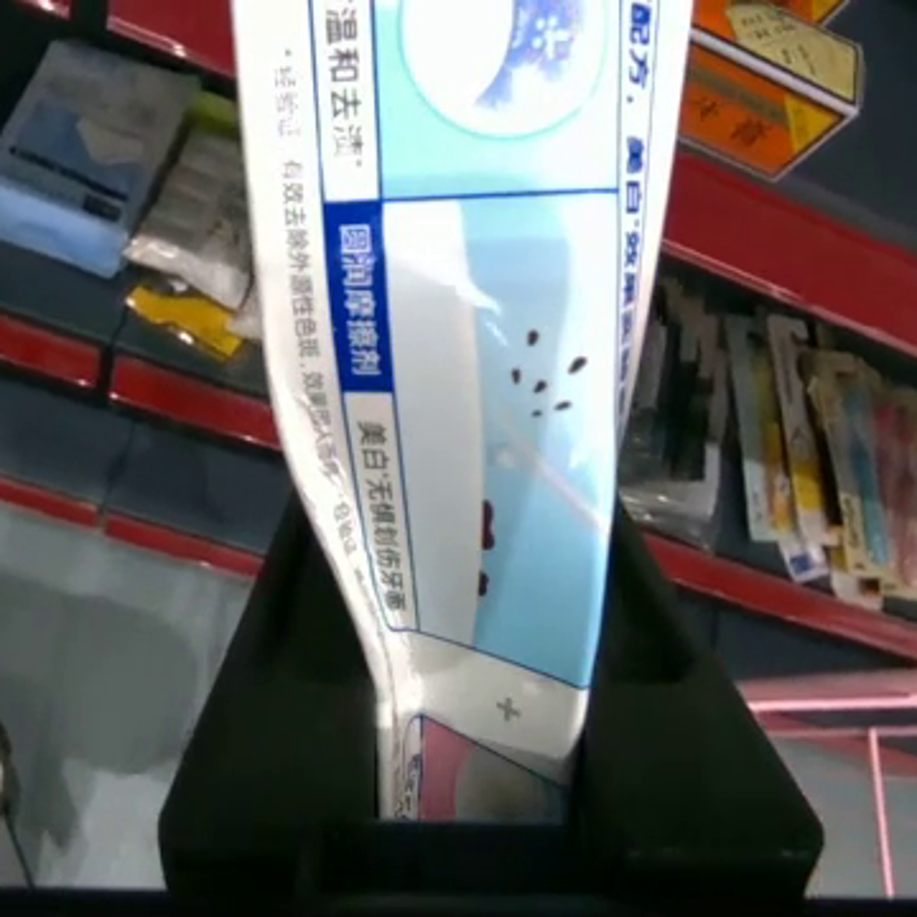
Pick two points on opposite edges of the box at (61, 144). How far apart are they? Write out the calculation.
Actual span: about 12.2 cm
Edge pixels: (10, 122), (153, 184)
Span in the image = sqrt((153 - 10)^2 + (184 - 122)^2) = 156 px
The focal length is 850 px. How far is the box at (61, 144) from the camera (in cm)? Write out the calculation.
Distance from the camera = focal length * actual span / span in the image = 850 * 12.2 / 156 = 66.5 cm
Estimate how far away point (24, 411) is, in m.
1.073
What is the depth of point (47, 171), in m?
0.686
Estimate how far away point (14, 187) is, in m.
0.674
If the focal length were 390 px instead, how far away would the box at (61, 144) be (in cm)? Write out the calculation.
Distance from the camera = focal length * actual span / span in the image = 390 * 12.2 / 156 = 30.5 cm
